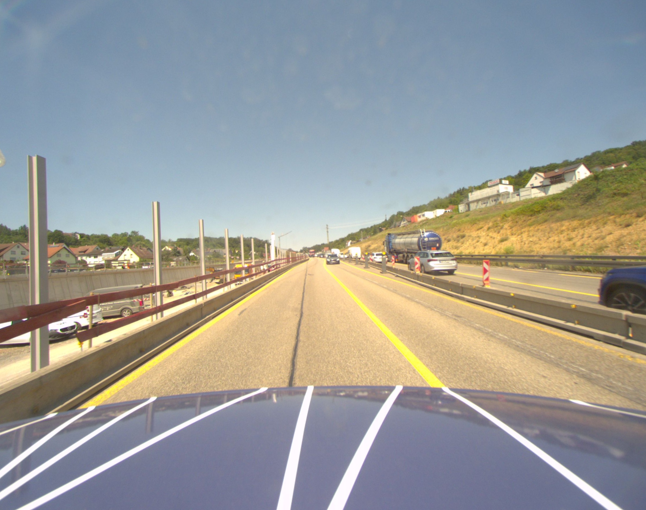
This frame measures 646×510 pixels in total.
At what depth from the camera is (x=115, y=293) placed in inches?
805

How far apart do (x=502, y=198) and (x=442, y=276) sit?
7502 cm

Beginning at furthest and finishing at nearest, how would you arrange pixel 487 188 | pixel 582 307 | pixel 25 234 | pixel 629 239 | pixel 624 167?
pixel 487 188, pixel 624 167, pixel 629 239, pixel 582 307, pixel 25 234

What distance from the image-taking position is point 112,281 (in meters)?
36.1

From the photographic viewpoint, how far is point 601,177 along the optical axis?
23.3 meters

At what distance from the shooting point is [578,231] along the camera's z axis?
21180mm

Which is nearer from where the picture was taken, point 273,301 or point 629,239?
point 273,301

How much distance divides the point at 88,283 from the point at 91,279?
0.81m

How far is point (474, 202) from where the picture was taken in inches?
3241

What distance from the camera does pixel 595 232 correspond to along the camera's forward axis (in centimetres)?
1974

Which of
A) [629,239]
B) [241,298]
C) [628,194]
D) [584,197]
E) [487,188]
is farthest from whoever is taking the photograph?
[487,188]

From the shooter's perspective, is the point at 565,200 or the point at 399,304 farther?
the point at 565,200

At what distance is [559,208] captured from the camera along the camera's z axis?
87.0 ft

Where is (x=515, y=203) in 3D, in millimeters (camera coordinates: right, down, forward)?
(43687, -11638, 62172)

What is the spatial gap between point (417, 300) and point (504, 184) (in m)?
85.4

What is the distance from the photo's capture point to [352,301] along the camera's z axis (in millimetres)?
8917

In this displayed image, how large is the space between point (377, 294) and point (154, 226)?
986 cm

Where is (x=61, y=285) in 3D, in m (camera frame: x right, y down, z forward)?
(-29.53, 3.48, 27.99)

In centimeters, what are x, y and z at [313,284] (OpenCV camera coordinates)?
(-58, 158, 1412)

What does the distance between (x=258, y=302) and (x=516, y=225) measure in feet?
109

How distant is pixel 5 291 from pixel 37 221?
2799 centimetres

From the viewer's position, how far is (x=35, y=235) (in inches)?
235

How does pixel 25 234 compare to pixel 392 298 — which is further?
pixel 392 298
